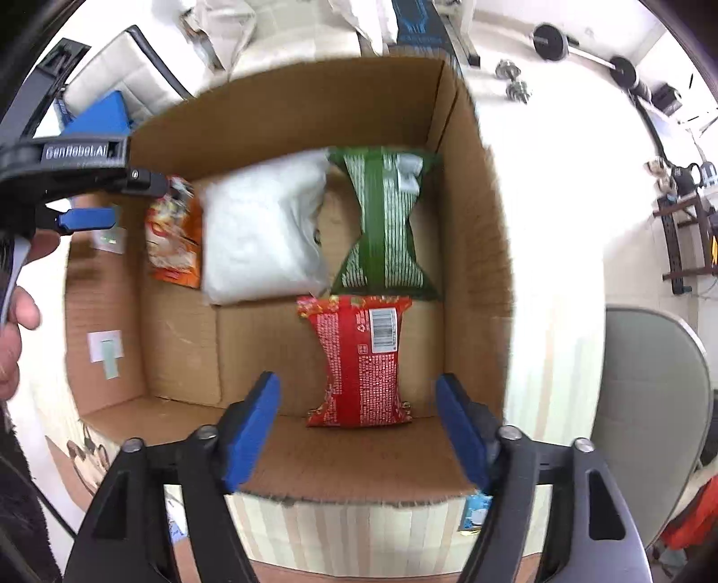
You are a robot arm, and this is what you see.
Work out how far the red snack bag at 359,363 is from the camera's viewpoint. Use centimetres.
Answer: It's roughly 18.2 cm from the lens.
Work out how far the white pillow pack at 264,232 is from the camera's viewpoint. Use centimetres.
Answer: It's roughly 17.0 cm from the lens.
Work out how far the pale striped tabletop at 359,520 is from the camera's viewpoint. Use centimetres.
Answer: It's roughly 22.7 cm from the lens.
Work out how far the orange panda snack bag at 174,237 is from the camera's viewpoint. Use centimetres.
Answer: It's roughly 20.0 cm from the lens.
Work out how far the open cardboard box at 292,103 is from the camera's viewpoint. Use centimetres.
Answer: It's roughly 15.3 cm from the lens.
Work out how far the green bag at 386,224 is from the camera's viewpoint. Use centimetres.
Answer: It's roughly 16.5 cm from the lens.
